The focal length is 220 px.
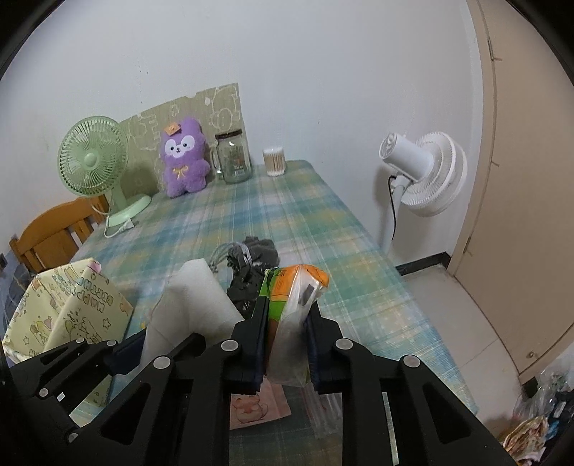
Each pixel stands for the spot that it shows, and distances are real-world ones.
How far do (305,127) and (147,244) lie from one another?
546 millimetres

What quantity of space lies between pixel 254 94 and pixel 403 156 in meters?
0.46

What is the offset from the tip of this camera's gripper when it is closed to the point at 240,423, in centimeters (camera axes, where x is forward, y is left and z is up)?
(0.4, 3.7, -10.5)

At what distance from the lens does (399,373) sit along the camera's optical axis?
6.2 centimetres

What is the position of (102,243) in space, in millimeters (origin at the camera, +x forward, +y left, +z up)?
(427, 473, 8)

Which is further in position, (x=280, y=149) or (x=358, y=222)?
(x=280, y=149)

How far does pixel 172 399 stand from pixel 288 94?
0.70 m

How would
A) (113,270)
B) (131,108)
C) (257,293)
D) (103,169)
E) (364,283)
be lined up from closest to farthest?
(257,293), (364,283), (113,270), (103,169), (131,108)

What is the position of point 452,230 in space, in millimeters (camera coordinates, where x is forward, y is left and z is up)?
(972, -932, 92)

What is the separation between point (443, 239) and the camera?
1027 mm

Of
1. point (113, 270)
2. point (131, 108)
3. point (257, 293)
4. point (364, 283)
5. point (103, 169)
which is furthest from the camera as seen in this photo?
point (131, 108)

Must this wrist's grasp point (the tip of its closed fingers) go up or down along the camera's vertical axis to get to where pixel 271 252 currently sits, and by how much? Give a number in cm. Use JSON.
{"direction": "up", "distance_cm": 3.0}

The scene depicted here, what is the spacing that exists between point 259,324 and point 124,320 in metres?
0.24

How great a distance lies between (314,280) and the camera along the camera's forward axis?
0.10 m

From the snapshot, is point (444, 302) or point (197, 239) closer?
point (197, 239)

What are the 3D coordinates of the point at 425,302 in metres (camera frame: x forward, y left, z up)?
(0.980, -0.745, -0.294)

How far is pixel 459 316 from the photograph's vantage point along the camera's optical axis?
2.805ft

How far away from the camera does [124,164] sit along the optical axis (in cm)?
43.9

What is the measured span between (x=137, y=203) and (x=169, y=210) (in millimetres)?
164

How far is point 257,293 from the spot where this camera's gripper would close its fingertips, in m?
0.09

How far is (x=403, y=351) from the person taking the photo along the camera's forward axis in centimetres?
17.1

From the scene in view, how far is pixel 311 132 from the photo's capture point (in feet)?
2.04

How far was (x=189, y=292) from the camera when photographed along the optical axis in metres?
0.13

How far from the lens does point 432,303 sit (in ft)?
3.17

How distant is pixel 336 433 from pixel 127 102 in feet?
2.82

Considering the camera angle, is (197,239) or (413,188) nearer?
(197,239)

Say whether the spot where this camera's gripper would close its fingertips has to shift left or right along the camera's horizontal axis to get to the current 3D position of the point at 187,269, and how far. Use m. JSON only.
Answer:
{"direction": "left", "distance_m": 0.070}
